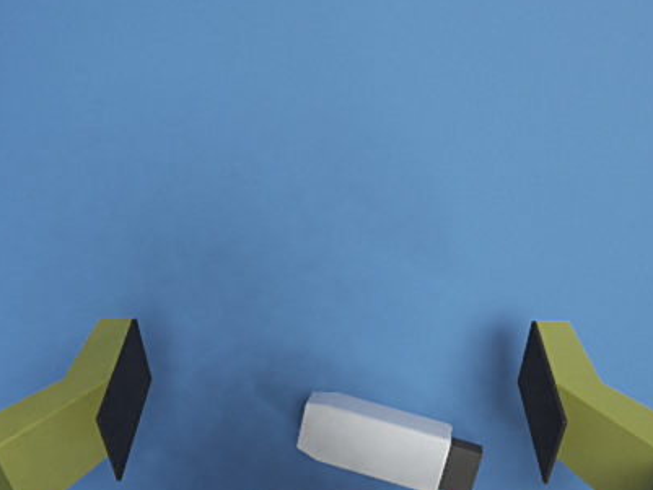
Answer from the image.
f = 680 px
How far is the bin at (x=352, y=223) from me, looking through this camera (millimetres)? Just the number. 168
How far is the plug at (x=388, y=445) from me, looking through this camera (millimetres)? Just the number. 167
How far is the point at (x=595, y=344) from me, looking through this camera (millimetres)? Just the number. 161
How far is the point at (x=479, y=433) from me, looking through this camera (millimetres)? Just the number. 172
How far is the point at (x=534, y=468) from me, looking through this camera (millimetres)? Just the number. 171
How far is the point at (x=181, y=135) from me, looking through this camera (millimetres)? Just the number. 173
